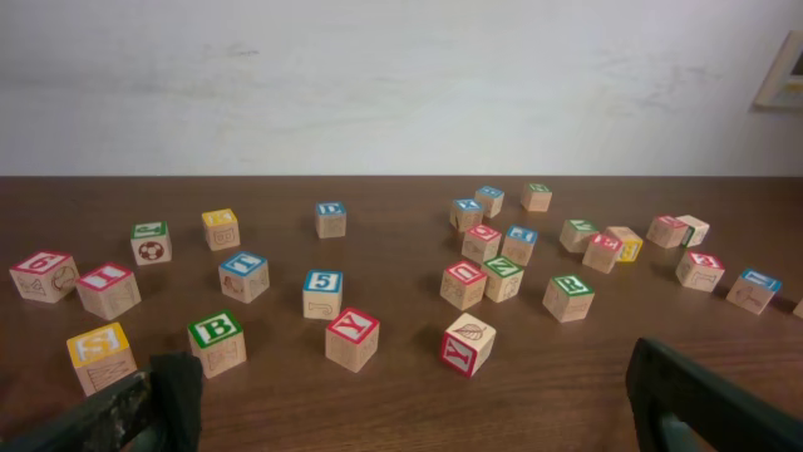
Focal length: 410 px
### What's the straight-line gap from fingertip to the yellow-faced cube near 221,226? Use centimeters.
Around 37.5 centimeters.

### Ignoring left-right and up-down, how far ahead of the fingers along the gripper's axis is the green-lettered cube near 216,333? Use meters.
Around 0.155 meters.

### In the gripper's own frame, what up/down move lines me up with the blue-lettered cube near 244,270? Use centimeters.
Down by 11.7 centimeters.

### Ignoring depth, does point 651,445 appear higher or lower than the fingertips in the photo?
Lower.

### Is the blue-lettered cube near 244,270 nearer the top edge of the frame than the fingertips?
Yes.

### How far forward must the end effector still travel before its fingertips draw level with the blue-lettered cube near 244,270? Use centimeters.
Around 22.9 centimeters.

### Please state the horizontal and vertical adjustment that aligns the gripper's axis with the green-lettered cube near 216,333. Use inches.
Left by 5.2 inches and down by 4.8 inches.

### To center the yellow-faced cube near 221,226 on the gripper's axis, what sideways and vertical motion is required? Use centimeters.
Left by 18.6 centimeters and down by 11.2 centimeters.

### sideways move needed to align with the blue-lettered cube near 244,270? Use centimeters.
Left by 13.7 centimeters.

